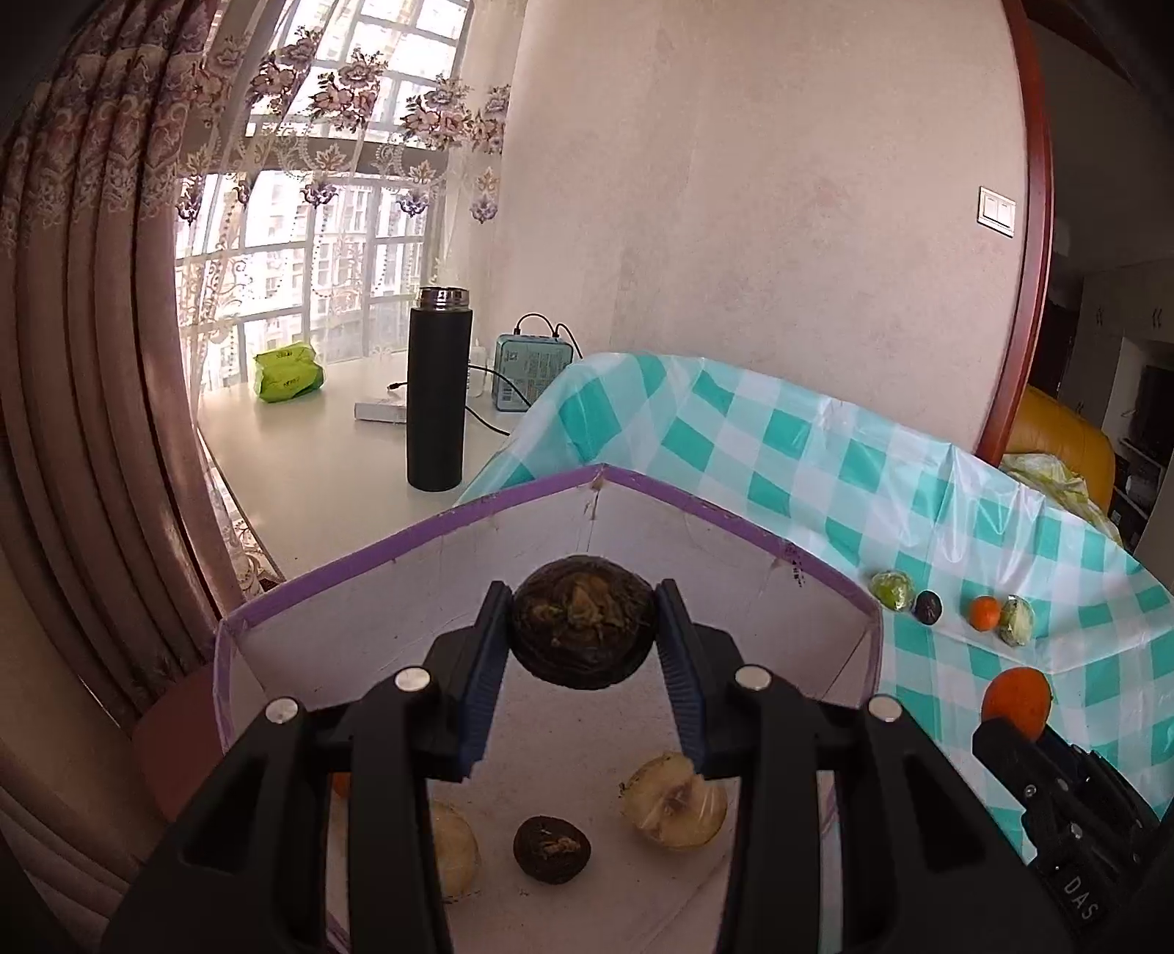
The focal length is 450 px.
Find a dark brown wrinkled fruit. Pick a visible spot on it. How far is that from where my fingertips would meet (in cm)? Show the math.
Where the fingertips would meet: pixel (584, 601), depth ~ 13.1 cm
Dark brown wrinkled fruit: pixel (584, 632), depth ~ 10.5 cm
Forward = object depth - fingertip depth = 10.5 - 13.1 = -2.6 cm
Right of the fingertips ~ 0.0 cm
Down from the fingertips ~ 0.1 cm
Total distance = sqrt(forward**2 + right**2 + down**2) = sqrt((-2.6)**2 + 0.0**2 + 0.1**2) = 2.6 cm
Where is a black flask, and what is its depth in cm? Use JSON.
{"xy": [439, 390], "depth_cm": 43.7}
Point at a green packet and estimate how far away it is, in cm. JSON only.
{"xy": [288, 375], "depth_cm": 66.3}
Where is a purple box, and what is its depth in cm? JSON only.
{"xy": [514, 507], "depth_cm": 31.6}
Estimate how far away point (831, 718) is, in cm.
6.7
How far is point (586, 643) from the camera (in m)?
0.104
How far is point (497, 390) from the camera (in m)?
0.723
